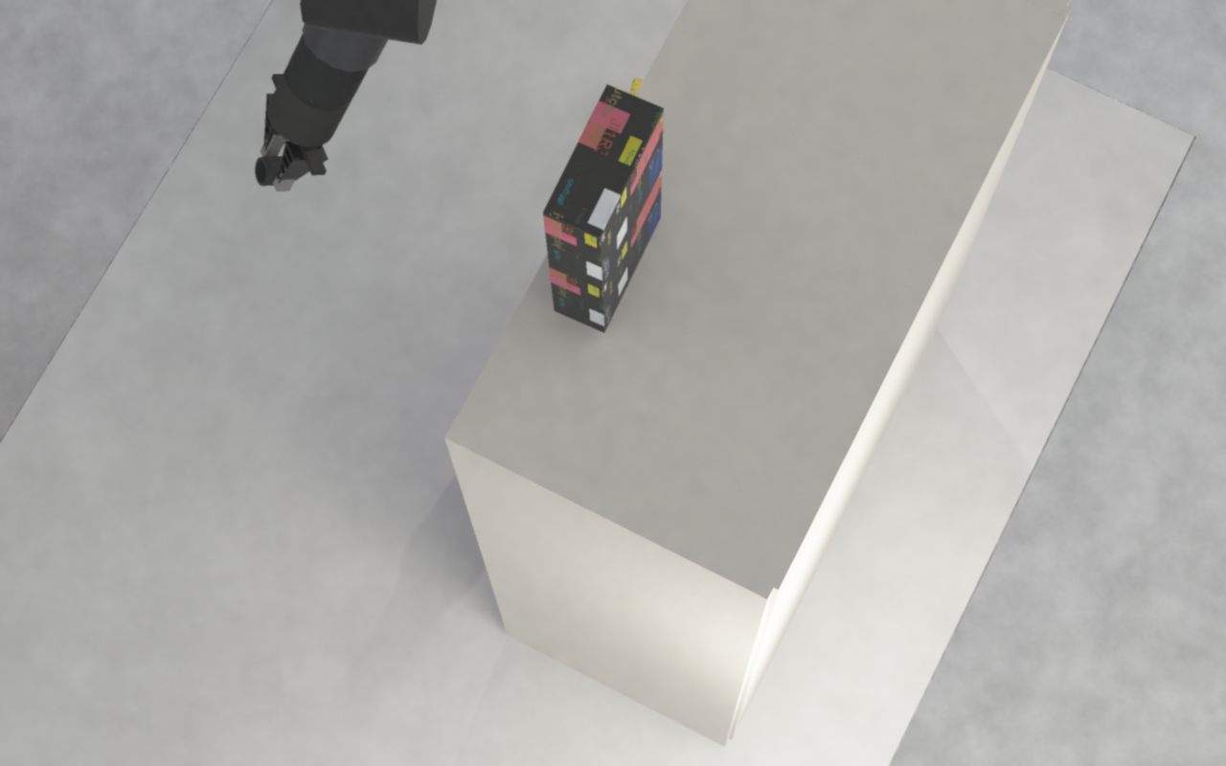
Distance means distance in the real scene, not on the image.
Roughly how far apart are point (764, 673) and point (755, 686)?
0.131m

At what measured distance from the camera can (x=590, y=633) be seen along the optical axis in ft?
6.290

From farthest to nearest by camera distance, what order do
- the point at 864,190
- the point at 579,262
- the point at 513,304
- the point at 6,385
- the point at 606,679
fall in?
the point at 6,385 → the point at 513,304 → the point at 606,679 → the point at 864,190 → the point at 579,262

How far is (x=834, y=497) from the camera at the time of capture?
64.77 inches

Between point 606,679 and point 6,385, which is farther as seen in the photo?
point 6,385

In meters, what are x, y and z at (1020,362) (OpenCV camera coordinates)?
(0.404, -0.020, 2.253)

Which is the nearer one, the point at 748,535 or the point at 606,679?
the point at 748,535

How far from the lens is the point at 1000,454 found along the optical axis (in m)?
2.227

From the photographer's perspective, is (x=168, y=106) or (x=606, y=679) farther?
(x=168, y=106)

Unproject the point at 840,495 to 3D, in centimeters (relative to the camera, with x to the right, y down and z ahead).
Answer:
(17.7, 8.7, 176.5)

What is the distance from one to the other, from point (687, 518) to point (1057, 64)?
6.122 ft

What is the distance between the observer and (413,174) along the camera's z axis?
231.5cm

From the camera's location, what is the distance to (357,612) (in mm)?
2190

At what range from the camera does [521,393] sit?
1476 mm

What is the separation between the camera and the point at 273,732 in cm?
215.9

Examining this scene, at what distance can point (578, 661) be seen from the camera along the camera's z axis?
6.901 ft

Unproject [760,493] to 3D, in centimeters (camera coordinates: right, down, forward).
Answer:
(9.4, 7.1, 145.5)

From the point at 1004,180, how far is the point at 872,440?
0.512 meters

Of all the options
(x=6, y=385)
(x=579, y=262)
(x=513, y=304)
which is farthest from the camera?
(x=6, y=385)

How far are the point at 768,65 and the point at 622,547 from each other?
13.38 inches

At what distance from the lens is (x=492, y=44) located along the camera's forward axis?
2.355 m

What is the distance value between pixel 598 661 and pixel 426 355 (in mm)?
392

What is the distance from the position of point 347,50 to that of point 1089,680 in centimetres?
153.8
